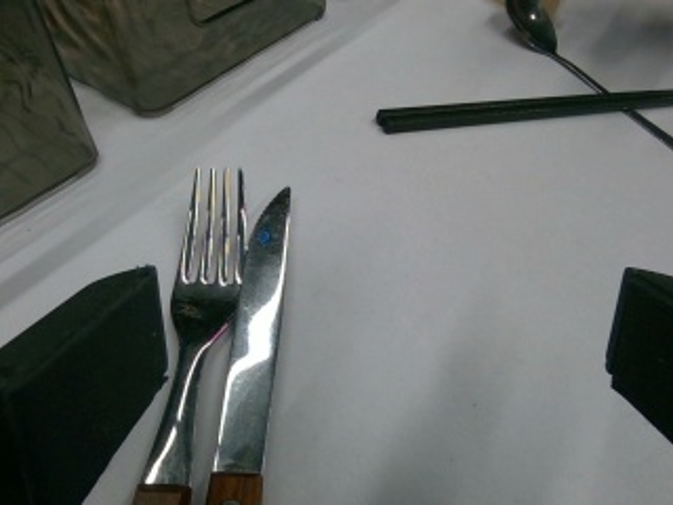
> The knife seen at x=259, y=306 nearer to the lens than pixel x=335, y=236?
Yes
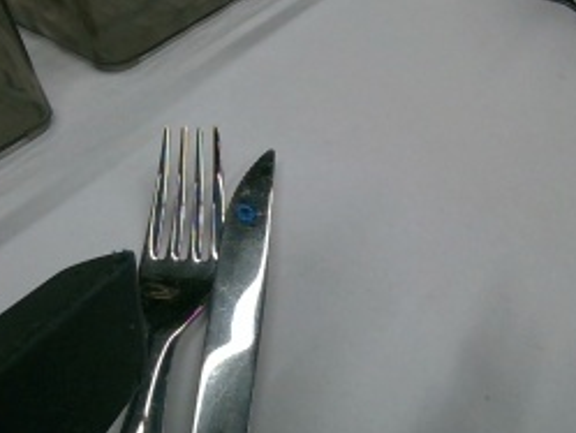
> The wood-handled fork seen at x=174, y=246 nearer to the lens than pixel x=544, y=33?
Yes
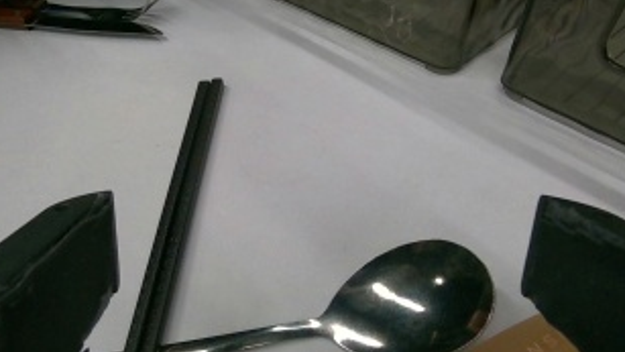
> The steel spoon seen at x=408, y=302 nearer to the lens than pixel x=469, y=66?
Yes
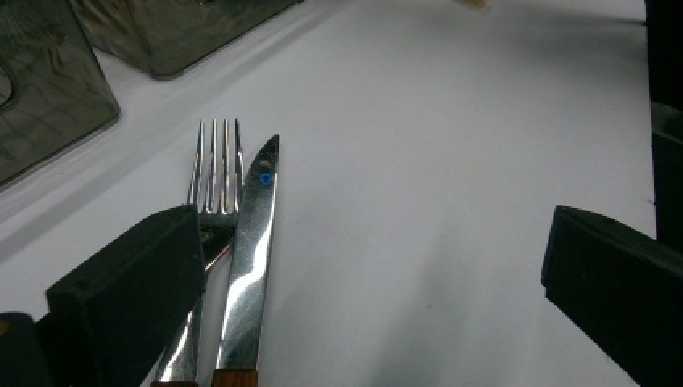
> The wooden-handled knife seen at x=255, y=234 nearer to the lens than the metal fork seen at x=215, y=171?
Yes
